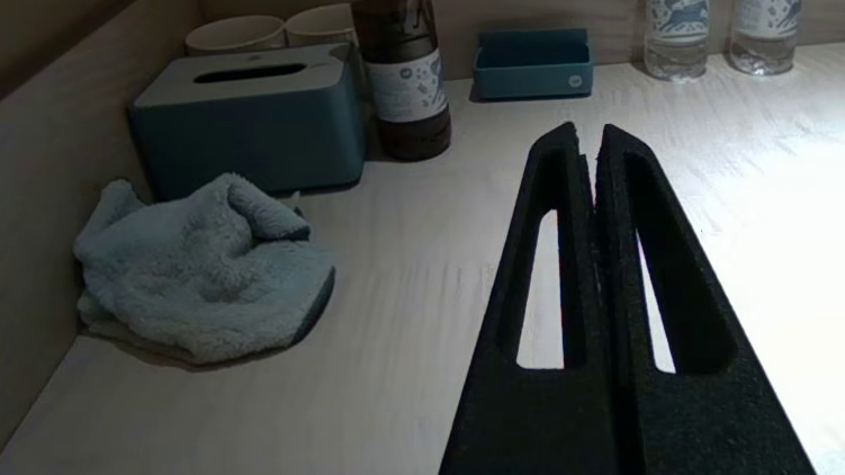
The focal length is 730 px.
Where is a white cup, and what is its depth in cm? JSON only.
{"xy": [253, 32], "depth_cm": 67.9}
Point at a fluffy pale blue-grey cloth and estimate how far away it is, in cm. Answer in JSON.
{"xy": [208, 268], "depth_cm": 45.1}
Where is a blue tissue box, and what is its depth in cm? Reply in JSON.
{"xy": [533, 63], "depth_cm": 73.0}
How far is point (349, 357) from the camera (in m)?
0.423
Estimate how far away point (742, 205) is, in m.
0.532
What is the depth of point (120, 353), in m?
0.440
